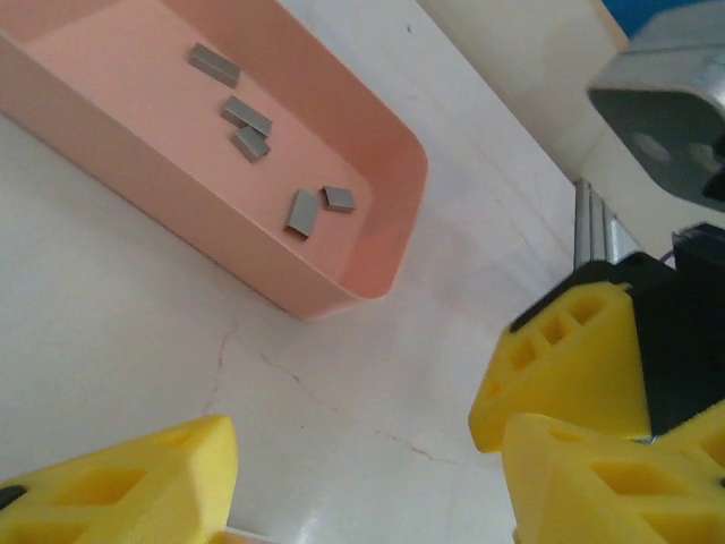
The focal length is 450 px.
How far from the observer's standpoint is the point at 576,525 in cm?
6.4

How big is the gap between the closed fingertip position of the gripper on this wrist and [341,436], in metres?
0.11

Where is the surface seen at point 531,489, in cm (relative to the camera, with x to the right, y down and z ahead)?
(3.0, 3.9, 7.9)

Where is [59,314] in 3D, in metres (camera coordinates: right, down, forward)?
(-0.101, 0.014, 0.147)

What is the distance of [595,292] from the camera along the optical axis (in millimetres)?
136

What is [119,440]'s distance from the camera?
0.14 metres

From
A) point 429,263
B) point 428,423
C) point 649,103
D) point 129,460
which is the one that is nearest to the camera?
point 129,460

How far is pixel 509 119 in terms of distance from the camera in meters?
0.50

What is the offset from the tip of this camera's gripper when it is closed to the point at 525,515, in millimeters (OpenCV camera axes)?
(29, 11, -10)

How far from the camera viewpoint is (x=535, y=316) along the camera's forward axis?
0.491ft

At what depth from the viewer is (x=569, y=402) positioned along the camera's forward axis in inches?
5.33

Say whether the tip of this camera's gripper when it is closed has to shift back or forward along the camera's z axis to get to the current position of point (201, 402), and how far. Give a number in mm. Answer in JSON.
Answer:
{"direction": "forward", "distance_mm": 70}

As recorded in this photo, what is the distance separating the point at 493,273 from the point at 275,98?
19.6 cm

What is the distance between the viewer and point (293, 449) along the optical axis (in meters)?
0.18

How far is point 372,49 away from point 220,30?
0.532 feet

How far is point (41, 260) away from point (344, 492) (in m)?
0.14

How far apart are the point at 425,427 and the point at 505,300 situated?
140 mm

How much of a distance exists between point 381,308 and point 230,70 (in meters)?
0.15

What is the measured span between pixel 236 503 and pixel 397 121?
20.3 cm

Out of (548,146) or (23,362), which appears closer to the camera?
(23,362)

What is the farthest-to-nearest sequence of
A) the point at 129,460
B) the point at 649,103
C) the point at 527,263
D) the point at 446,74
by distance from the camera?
the point at 446,74, the point at 527,263, the point at 649,103, the point at 129,460

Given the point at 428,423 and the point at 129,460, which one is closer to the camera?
the point at 129,460

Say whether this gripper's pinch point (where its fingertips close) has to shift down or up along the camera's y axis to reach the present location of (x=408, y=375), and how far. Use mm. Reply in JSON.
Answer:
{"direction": "down", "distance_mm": 20}

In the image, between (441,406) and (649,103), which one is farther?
(441,406)

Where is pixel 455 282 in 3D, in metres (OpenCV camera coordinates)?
(0.062, 0.008, 0.299)

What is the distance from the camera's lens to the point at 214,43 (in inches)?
9.64

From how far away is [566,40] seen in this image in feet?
1.68
